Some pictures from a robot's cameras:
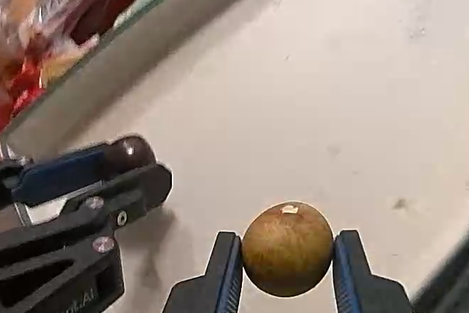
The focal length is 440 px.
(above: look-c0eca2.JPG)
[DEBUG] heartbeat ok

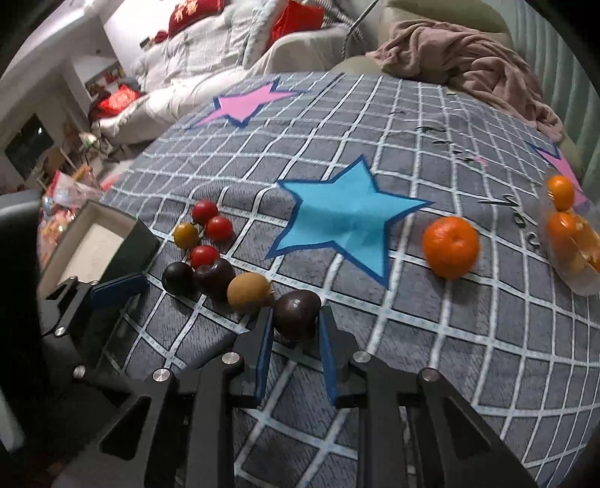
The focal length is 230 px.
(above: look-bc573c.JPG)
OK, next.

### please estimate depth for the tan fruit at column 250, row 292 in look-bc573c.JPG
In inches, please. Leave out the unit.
5.1

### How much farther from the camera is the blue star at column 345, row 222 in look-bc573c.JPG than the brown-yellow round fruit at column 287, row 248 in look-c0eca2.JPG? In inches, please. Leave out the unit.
2.1

